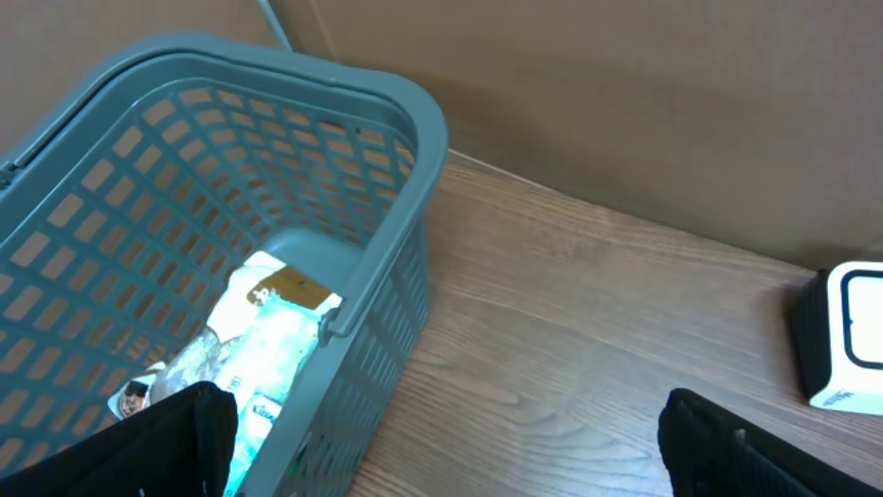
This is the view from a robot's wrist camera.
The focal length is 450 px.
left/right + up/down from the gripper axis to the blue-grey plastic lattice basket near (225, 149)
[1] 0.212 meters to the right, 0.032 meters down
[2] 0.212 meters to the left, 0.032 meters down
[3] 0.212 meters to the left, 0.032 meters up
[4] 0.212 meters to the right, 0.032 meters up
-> 2
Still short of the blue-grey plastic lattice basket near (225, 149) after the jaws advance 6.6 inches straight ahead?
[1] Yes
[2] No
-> 1
